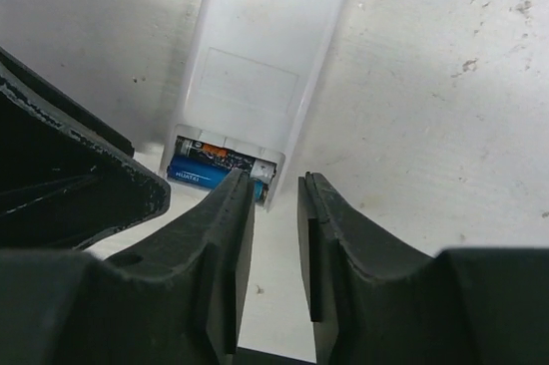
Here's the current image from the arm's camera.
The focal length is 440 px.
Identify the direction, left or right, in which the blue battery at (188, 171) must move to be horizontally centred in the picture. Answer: right
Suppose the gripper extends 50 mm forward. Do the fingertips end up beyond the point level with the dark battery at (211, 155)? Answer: Yes.
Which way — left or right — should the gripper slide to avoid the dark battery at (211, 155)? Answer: right
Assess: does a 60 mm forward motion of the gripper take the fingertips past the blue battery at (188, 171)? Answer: Yes.
